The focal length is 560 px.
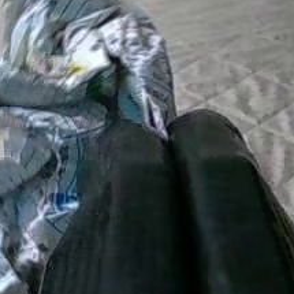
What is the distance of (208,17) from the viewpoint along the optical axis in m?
0.951

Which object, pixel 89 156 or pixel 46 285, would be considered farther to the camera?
pixel 89 156

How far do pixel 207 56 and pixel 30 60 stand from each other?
0.748 m

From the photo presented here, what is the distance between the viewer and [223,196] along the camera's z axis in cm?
7.0

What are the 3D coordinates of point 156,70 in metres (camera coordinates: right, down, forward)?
(0.002, -0.016, 0.118)

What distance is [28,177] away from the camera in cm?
11.8

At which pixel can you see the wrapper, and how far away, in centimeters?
(40, 107), 11.9 centimeters

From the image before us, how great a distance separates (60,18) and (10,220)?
0.152 ft

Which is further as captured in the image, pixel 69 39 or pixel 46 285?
pixel 69 39

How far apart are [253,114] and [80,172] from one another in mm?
631

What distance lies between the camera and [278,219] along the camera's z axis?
71mm

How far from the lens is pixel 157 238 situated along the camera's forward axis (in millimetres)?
64

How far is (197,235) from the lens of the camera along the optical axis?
2.66 inches

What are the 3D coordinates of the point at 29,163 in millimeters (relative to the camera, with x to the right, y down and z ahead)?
(-25, 4, 117)

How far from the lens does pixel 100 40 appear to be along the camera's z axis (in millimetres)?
122

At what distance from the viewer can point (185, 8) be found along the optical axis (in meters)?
0.990

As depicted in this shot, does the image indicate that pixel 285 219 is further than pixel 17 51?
No
